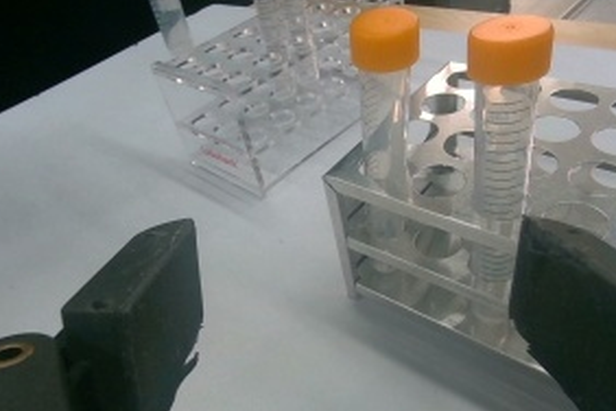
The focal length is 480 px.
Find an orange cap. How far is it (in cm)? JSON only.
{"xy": [512, 40], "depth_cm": 11.5}
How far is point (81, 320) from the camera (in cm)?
6.9
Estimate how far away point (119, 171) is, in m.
0.349
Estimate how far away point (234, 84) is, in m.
0.258
